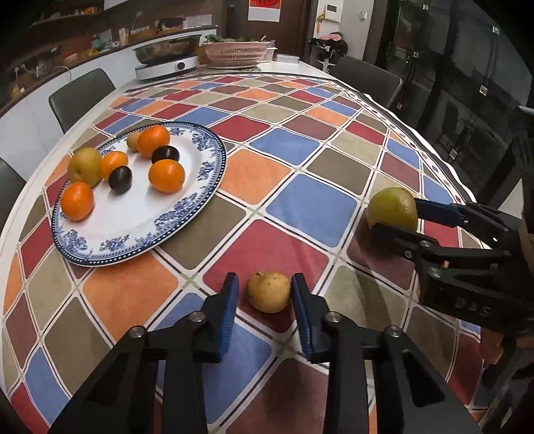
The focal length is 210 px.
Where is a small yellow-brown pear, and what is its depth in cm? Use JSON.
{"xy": [268, 291], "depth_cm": 11.0}
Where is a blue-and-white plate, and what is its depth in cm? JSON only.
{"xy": [174, 213], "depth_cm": 15.0}
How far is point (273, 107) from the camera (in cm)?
31.4
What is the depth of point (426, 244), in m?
0.091
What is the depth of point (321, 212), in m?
0.175
